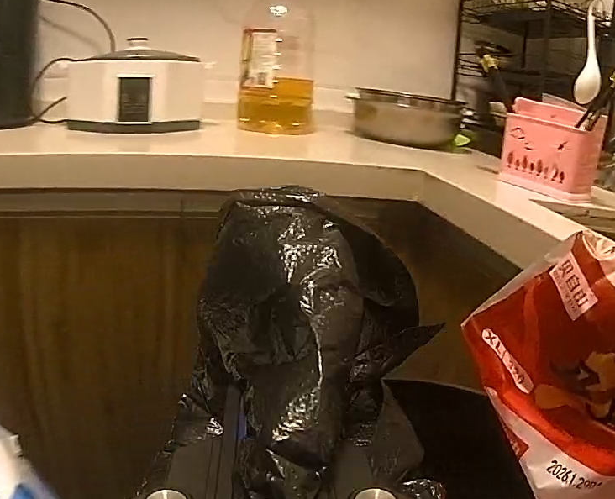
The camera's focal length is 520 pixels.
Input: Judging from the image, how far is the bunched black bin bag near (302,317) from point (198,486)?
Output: 3.7 cm
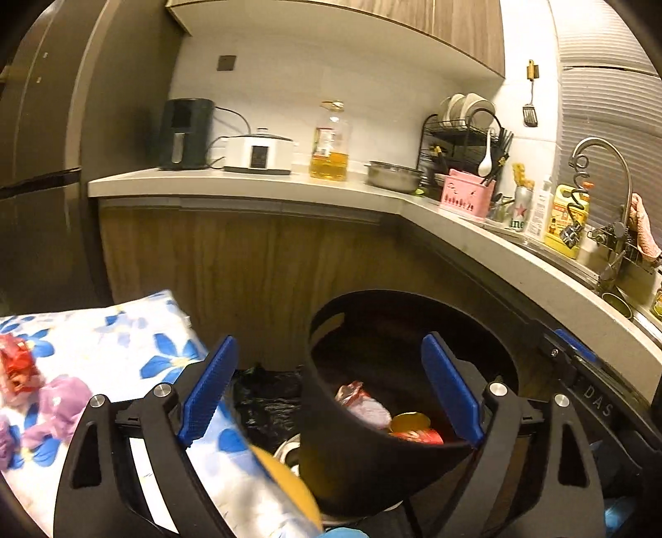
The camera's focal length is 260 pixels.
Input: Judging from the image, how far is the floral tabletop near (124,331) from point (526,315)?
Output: 59.2 cm
